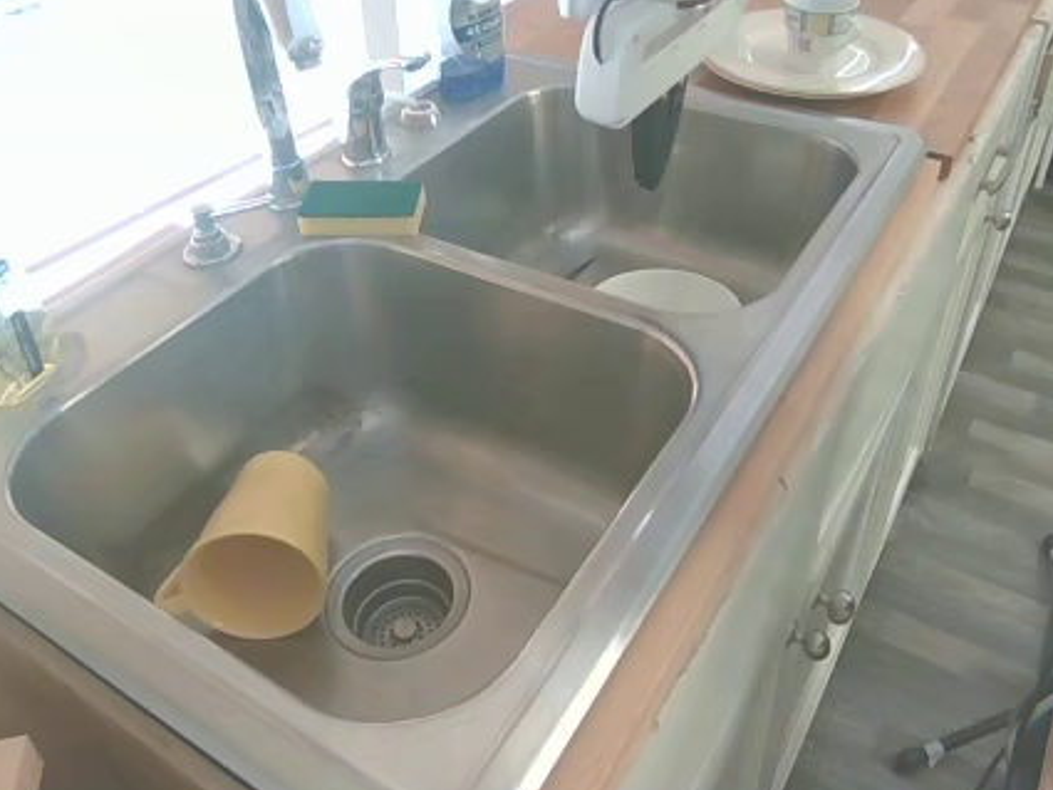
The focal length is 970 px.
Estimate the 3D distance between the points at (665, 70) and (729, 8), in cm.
10.3
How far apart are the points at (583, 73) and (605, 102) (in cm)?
2.5
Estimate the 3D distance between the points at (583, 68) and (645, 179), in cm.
15.9
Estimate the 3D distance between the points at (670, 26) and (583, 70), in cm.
7.7
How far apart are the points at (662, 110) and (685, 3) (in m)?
0.090
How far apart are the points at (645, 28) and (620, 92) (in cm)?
4.5
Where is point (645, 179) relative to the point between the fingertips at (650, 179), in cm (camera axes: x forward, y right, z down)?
-0.8, -0.5, 0.1
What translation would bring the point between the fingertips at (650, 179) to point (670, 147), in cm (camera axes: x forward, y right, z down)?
-2.0, 1.3, -2.4
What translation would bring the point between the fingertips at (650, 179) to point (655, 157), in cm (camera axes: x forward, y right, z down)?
-3.2, 0.0, -1.5
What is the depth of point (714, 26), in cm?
73.9
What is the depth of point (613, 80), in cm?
63.9
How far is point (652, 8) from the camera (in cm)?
64.4
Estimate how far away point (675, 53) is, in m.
0.695
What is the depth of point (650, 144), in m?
0.754
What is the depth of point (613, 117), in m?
0.653
